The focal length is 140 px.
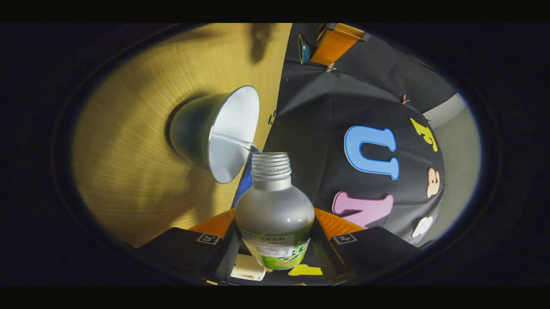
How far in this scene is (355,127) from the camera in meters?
0.53

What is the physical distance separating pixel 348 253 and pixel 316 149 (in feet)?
1.84

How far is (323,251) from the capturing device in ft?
0.26

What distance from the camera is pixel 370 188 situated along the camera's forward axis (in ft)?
1.51

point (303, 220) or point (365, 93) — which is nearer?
point (303, 220)

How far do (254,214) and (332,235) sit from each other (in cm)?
5.9

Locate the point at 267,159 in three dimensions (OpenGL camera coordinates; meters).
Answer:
(-0.003, 0.007, -0.099)

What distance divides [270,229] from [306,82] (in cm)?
70.6

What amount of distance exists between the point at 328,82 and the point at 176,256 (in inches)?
31.68

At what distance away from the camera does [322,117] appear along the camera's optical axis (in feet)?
1.84

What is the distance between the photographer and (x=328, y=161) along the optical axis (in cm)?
56.5

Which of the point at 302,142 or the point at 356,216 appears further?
the point at 302,142

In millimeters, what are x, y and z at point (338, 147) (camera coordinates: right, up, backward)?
(291, 102, -562)

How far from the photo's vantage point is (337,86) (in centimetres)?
53.7

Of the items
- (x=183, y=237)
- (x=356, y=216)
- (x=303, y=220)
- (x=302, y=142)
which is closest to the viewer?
(x=183, y=237)

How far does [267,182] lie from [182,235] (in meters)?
0.08

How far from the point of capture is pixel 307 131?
0.58 meters

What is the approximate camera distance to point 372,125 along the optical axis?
51.6 cm

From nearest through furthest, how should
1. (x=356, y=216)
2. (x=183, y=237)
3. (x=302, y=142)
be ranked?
1. (x=183, y=237)
2. (x=356, y=216)
3. (x=302, y=142)

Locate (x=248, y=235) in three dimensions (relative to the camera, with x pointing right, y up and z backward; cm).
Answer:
(-1.8, -6.0, -9.8)

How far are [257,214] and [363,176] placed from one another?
0.56 meters

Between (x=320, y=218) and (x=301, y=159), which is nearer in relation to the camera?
(x=320, y=218)

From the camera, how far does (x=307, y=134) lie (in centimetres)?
58.0
